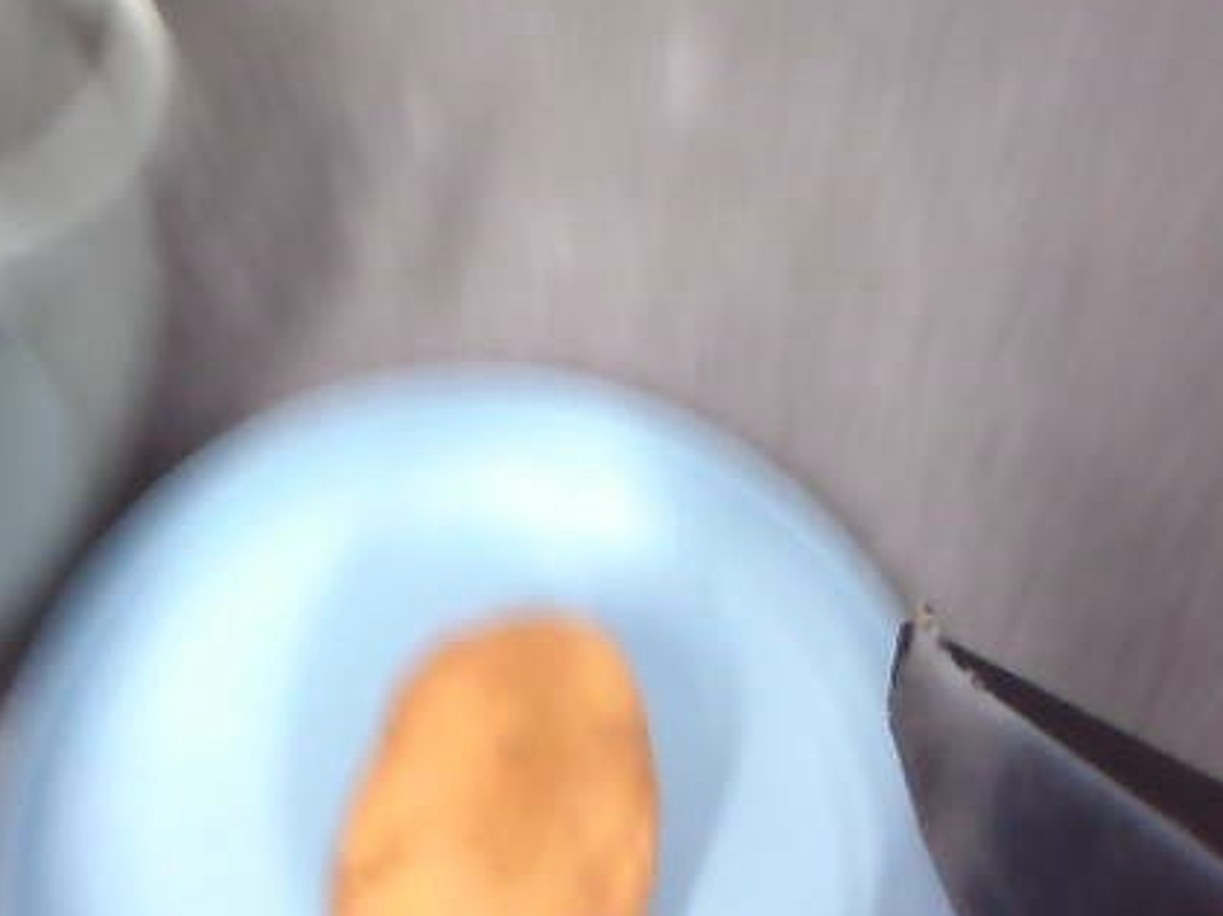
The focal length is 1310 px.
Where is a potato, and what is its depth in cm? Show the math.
Position in the image: (494, 844)
Endpoints: (354, 799), (655, 868)
Size in the image = √((655 − 354)² + (868 − 799)²) = 309 px
True size ≈ 5.7 cm
Depth = focal length × true size / size in the image = 1310 × 5.7 / 309 = 24.2 cm
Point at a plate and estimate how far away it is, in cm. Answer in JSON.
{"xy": [211, 672], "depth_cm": 30.8}
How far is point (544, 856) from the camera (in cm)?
23.2
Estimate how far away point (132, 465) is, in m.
0.341
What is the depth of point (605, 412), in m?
0.310
